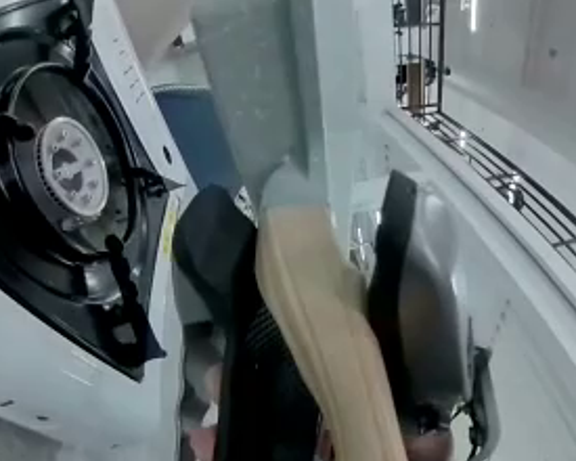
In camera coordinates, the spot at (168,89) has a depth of 75.3 cm.
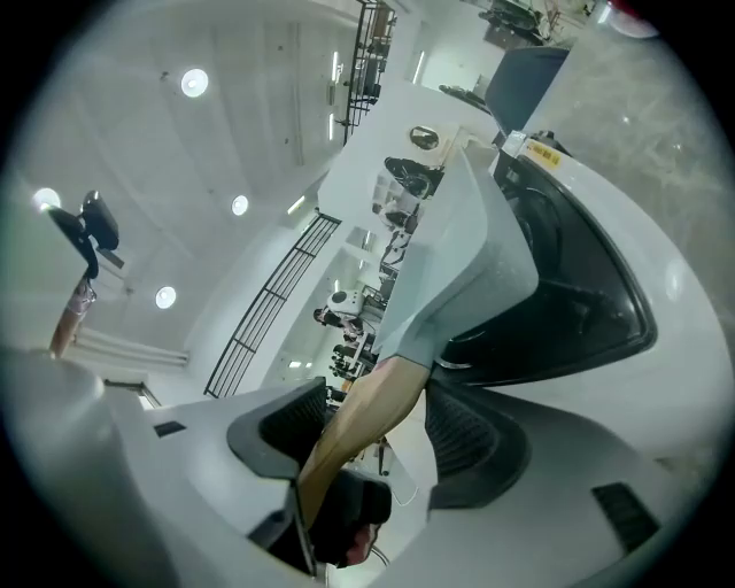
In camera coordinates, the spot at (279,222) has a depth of 517.6 cm.
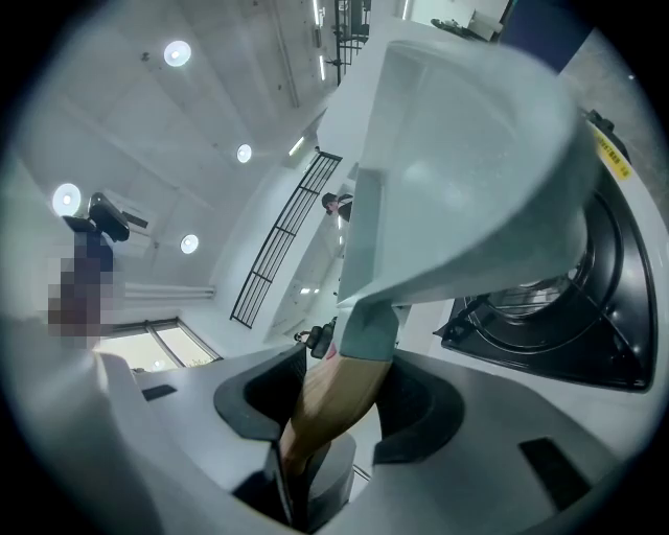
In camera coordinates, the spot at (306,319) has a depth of 630.7 cm.
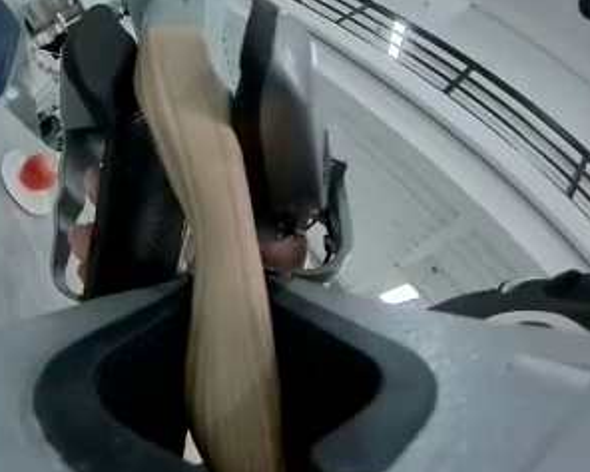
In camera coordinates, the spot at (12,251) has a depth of 33.7 cm.
